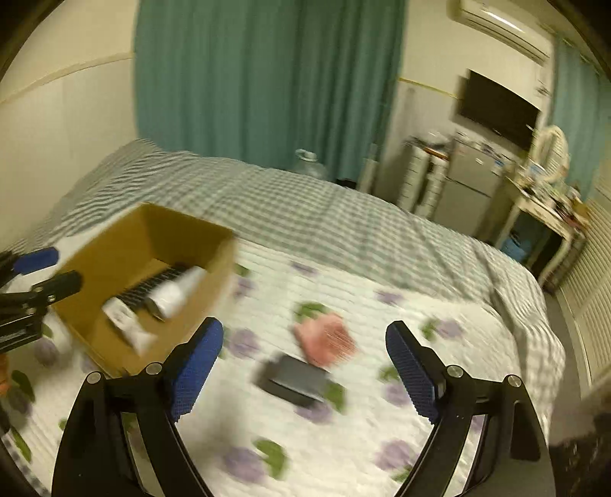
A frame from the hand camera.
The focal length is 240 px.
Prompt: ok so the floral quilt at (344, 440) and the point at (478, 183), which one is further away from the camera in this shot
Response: The point at (478, 183).

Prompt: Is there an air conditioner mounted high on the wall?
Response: Yes, there is an air conditioner mounted high on the wall.

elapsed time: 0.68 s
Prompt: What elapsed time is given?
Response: The elapsed time given is 0.68 s.

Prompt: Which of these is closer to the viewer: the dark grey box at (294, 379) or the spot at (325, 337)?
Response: The dark grey box.

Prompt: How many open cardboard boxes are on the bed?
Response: There is one open cardboard box on the bed.

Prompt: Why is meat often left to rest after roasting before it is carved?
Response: Resting lets the juices settle back into the meat, so less is lost when it is carved.

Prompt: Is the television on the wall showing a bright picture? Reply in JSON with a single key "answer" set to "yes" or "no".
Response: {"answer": "no"}

